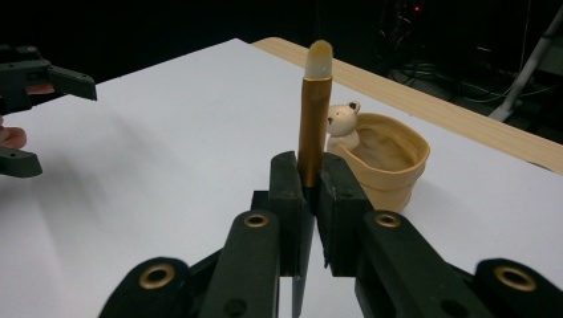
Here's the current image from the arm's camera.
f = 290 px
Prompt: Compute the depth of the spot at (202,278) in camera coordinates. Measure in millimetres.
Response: Estimated at 62 mm.

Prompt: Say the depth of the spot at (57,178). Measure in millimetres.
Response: Around 320 mm.

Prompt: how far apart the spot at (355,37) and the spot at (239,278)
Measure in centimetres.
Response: Just about 169.5 cm.

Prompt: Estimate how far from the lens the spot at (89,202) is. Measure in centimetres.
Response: 29.3 cm, roughly.

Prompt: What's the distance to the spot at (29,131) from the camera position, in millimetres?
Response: Close to 386 mm.

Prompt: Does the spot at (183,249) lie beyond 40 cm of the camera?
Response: no

